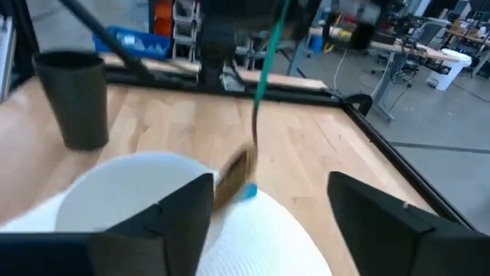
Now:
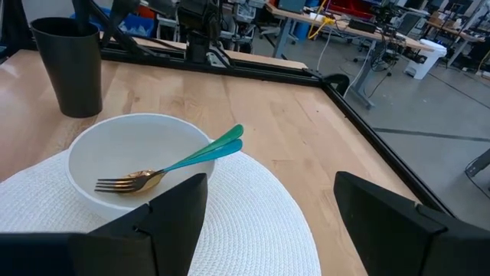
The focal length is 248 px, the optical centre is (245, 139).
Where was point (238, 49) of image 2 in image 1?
[253, 65]
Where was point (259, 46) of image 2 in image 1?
[274, 61]
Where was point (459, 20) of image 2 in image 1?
[483, 28]
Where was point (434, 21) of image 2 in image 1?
[455, 30]
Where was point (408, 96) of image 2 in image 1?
[431, 108]
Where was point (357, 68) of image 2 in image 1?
[375, 80]
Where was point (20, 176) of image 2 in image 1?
[11, 225]
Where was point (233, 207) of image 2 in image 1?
[248, 260]
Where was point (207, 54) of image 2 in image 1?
[221, 77]
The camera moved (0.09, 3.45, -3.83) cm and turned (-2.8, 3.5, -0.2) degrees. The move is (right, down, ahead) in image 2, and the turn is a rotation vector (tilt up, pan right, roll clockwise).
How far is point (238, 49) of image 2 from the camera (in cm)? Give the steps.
Same point in image 1: (253, 65)
Lens distortion: small
With the camera's turn undone = (253, 65) rotated by (2.8, -3.5, 0.2) degrees = (238, 52)
Parallax in y = 52 - 49 = 3 px, too small to triangulate
Depth by eye ≈ 220.4 cm
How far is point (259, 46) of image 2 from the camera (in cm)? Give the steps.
Same point in image 1: (274, 61)
Lens distortion: small
With the camera's turn undone = (274, 61) rotated by (2.8, -3.5, 0.2) degrees = (259, 48)
Parallax in y = 48 - 46 = 2 px, too small to triangulate
Depth by eye ≈ 333.8 cm
